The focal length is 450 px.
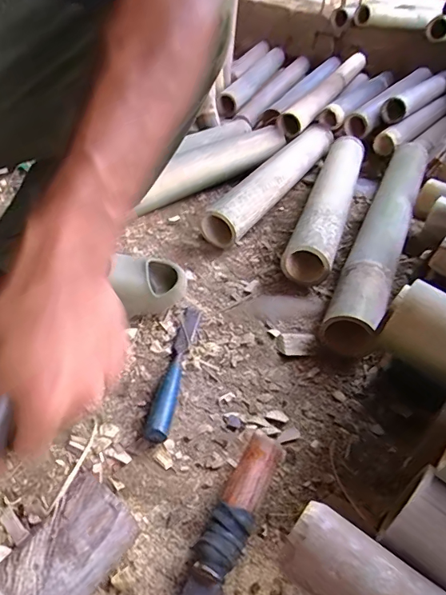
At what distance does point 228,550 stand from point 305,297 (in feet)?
1.29

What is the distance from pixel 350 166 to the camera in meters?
0.96

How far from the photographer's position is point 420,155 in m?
0.94

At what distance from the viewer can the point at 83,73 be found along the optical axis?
40.0 cm

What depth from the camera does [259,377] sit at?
22.88 inches

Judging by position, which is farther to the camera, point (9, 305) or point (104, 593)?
point (104, 593)

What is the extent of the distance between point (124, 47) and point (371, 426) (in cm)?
47.6

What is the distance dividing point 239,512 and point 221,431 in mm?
120

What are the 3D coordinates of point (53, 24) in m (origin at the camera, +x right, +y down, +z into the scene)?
(-0.143, -0.230, 0.377)

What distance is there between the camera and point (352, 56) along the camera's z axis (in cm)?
136.7

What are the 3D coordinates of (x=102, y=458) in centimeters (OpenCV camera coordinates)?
(-12.7, 17.0, 47.2)

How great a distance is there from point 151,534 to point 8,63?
44.1 cm

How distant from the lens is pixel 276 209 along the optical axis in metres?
0.89

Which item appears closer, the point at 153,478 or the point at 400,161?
the point at 153,478

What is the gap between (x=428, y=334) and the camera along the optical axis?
0.41 m

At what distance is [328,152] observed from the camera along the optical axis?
1.02 meters

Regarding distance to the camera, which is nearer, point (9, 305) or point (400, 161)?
point (9, 305)

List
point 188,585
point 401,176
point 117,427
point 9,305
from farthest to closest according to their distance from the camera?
point 401,176, point 117,427, point 188,585, point 9,305

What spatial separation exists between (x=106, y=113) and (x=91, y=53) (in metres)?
0.19

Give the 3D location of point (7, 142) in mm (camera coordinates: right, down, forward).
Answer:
(-195, -140, 405)

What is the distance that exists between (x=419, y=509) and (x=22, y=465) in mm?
374

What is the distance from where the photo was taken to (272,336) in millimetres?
623

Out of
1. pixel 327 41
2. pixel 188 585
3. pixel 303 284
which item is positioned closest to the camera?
pixel 188 585
